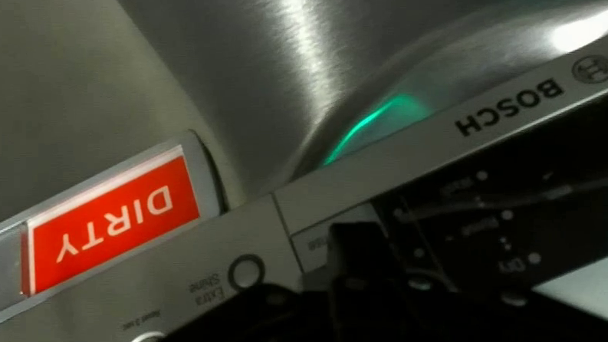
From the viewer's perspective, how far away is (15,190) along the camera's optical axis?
26.1cm

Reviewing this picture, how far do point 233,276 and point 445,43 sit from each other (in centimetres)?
13.1

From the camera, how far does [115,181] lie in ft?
0.78

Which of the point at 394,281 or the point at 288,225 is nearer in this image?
the point at 394,281

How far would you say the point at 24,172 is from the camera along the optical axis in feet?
0.88

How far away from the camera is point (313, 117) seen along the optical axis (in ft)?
0.78

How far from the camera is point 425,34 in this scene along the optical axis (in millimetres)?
246

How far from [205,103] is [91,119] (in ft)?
0.21

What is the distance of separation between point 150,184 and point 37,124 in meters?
0.10

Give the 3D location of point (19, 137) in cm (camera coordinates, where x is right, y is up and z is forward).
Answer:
(-14.9, 1.8, 28.4)

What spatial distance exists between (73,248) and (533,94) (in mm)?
180

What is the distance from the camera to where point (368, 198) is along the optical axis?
0.19 metres

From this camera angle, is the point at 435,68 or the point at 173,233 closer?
the point at 173,233

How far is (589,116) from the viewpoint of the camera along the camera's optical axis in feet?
0.61

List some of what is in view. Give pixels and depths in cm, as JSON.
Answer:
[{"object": "black display panel", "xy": [570, 170], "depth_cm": 17.9}, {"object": "steel control strip", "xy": [430, 146], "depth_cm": 19.2}, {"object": "red DIRTY sign", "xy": [113, 220], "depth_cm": 22.5}, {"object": "round Extra Shine button", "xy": [245, 271], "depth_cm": 18.6}]

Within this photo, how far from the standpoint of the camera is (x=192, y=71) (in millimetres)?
276

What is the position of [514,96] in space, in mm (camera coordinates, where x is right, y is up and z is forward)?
(68, 24, 194)

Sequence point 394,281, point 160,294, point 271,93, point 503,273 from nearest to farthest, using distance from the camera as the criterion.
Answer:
point 394,281, point 503,273, point 160,294, point 271,93
